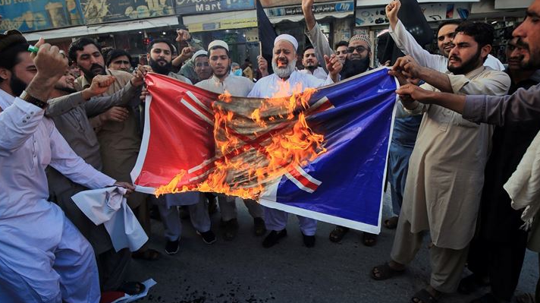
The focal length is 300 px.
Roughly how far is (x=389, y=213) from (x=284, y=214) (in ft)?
5.45

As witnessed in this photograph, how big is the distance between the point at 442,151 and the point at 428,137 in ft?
0.56

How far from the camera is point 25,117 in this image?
6.04 ft

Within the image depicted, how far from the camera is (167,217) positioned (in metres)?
3.77

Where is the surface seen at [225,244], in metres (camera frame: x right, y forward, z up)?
(-0.57, 3.90, -1.20)

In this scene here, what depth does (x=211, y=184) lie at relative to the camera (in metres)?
3.20

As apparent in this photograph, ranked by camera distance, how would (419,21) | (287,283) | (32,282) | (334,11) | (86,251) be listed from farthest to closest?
(334,11) > (419,21) > (287,283) > (86,251) > (32,282)

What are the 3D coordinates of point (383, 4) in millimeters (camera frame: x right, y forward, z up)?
(5253, 13833, 6782)

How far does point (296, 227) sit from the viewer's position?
4211mm

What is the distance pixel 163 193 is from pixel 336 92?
6.67 feet

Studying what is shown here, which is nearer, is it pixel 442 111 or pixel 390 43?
pixel 442 111

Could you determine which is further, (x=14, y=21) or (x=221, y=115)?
(x=14, y=21)

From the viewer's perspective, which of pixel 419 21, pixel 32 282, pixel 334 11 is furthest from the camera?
pixel 334 11

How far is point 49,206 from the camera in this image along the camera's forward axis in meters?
2.49

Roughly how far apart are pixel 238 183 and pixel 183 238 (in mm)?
1541

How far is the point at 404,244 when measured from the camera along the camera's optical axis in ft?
9.66

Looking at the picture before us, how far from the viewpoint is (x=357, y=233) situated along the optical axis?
394 centimetres

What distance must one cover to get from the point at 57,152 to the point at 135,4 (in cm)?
1759

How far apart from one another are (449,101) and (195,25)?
54.2ft

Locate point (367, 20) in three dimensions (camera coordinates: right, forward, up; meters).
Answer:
(4.68, 14.35, 6.26)

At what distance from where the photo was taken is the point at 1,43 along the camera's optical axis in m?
2.18

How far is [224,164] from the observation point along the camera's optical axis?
3.30 metres

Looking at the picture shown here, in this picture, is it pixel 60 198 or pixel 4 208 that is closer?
pixel 4 208
